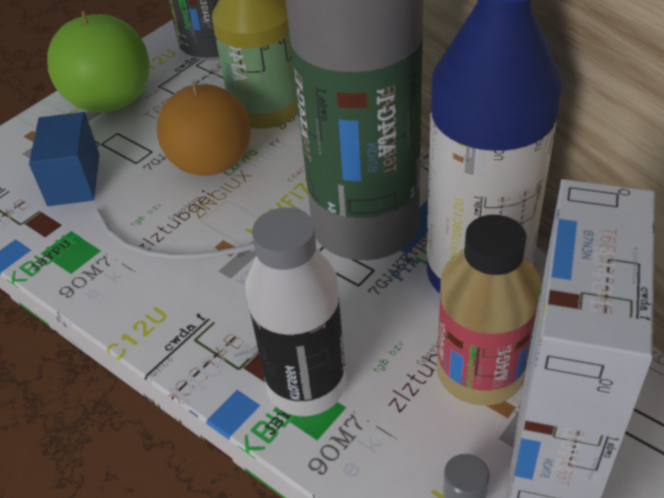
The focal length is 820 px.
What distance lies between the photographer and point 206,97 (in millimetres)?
587

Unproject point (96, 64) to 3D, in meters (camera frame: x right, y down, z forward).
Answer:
(-0.181, -0.142, 0.635)

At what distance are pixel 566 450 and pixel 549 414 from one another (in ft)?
0.084

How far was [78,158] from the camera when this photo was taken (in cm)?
58.2

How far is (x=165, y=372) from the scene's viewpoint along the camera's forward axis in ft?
1.640

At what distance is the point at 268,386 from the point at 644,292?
0.241 m

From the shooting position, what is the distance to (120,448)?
1.212 meters

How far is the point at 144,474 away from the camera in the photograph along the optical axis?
118.1 cm

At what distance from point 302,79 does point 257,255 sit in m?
0.123

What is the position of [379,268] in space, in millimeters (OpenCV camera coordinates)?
(31, 13, 547)

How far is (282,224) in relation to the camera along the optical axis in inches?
15.67

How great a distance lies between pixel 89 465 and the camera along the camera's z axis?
1197 millimetres

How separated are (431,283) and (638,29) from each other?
0.207 metres

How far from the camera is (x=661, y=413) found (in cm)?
45.8

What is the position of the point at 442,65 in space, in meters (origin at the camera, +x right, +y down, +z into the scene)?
(0.057, -0.096, 0.427)

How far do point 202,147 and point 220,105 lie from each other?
0.033 metres

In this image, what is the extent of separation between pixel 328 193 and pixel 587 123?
0.162m

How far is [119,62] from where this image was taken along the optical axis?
0.642 m
